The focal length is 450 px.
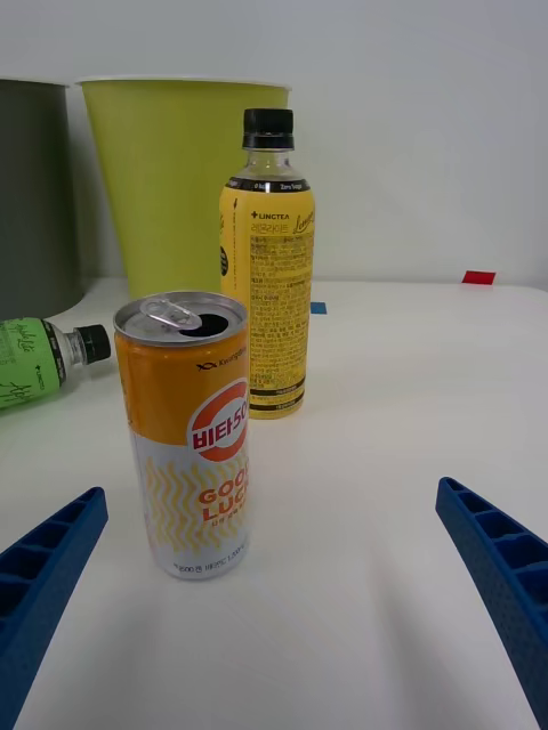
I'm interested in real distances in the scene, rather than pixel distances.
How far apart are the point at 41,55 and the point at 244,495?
1.800 feet

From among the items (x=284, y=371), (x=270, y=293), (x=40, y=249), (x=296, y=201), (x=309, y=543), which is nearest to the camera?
(x=309, y=543)

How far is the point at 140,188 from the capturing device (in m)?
0.407

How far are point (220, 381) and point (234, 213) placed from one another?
0.466 feet

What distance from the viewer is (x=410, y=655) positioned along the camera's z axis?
194 mm

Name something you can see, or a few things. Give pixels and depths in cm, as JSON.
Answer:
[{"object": "orange can", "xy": [188, 435], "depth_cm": 17.4}]

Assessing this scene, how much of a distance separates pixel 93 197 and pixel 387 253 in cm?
39.4

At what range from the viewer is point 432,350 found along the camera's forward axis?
1.483 feet

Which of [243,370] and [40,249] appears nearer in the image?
[243,370]

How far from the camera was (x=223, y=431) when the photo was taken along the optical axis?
0.180 m

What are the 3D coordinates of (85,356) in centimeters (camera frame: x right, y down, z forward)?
(-15.2, -0.8, 36.3)

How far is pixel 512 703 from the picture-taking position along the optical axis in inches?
7.05

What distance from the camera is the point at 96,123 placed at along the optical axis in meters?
0.398

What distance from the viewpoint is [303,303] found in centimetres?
30.7

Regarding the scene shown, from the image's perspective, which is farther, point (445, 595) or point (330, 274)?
point (330, 274)

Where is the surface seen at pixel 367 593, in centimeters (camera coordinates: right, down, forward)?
(4.7, 11.2, 21.9)

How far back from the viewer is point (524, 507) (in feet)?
0.890

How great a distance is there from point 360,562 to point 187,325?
0.509ft
